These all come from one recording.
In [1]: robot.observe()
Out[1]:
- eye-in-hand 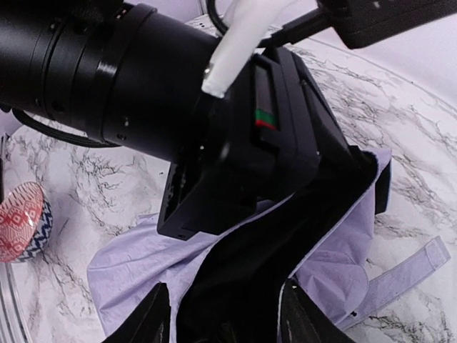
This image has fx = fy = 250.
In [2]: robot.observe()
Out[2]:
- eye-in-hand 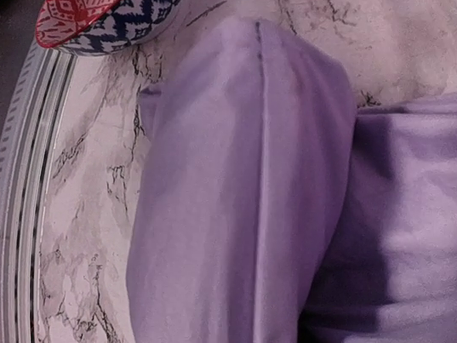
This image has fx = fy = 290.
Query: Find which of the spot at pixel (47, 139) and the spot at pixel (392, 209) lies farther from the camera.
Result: spot at pixel (47, 139)
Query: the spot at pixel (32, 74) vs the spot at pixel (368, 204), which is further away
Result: spot at pixel (32, 74)
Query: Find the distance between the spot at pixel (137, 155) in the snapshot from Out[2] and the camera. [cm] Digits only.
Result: 15
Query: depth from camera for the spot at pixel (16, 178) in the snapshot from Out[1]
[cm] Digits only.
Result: 37
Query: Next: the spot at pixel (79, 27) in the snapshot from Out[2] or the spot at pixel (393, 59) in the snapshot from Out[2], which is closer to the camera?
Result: spot at pixel (393, 59) in the snapshot from Out[2]
